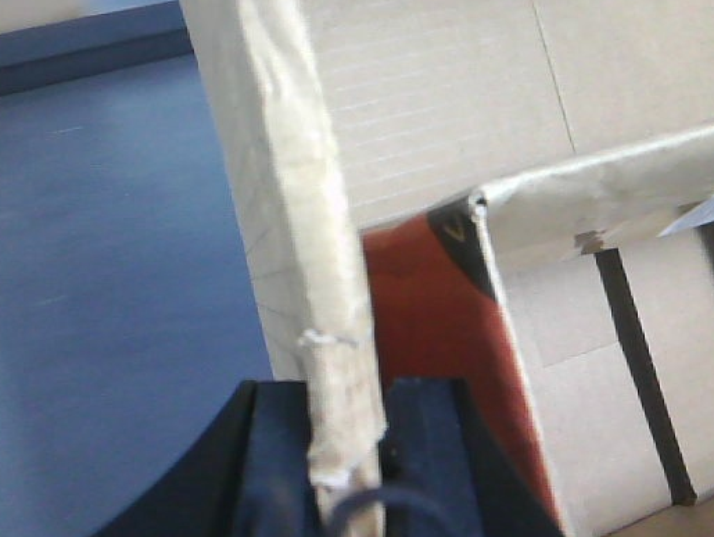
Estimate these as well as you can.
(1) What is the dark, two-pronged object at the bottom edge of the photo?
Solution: It is the gripper of the robot or hand-held device.
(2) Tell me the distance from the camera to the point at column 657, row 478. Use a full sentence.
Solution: Relative to the camera, the point at column 657, row 478 sits at a depth of 31.2 centimeters.
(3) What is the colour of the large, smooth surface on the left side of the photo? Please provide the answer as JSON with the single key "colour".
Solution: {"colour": "blue"}
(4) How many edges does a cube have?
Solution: Twelve edges
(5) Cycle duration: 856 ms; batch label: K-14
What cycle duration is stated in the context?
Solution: 856 ms
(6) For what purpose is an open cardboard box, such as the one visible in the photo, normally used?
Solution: Storing or transporting items
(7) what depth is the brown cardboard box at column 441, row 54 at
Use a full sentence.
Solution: The z-distance from the camera to the brown cardboard box at column 441, row 54 is 29.9 centimeters.
